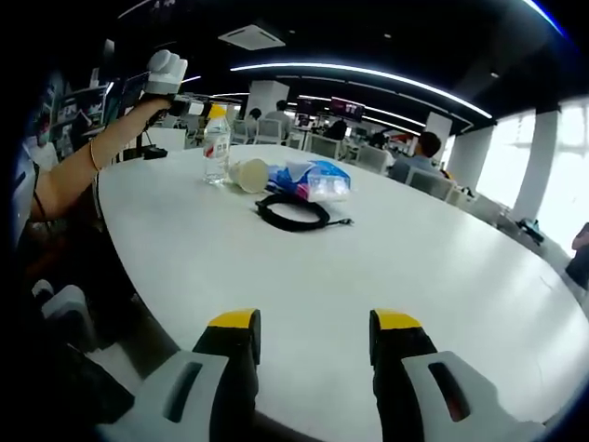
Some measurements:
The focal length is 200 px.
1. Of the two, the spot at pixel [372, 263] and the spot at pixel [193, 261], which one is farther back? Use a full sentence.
Given the spot at pixel [372, 263] and the spot at pixel [193, 261], the farther one from the lens is the spot at pixel [372, 263].
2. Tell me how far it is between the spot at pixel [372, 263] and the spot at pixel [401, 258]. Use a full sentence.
The 3D distance between the spot at pixel [372, 263] and the spot at pixel [401, 258] comes to 2.8 in.
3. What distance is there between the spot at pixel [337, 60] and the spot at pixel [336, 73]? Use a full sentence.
The distance of the spot at pixel [337, 60] from the spot at pixel [336, 73] is about 39.2 in.
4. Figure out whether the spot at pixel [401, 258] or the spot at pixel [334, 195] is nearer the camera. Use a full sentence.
In the comparison between the spot at pixel [334, 195] and the spot at pixel [401, 258], the closer to the camera is the spot at pixel [401, 258].
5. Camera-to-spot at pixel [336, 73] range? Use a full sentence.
The camera's distance to the spot at pixel [336, 73] comes out to 162.7 in.
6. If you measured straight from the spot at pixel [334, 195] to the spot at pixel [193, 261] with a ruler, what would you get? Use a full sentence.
The distance of the spot at pixel [334, 195] from the spot at pixel [193, 261] is about 10.7 in.
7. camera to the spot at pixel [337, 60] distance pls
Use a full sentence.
The camera is separated from the spot at pixel [337, 60] by 127.4 in.
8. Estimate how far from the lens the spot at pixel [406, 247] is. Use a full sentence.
The spot at pixel [406, 247] sits 12.9 in from the camera.
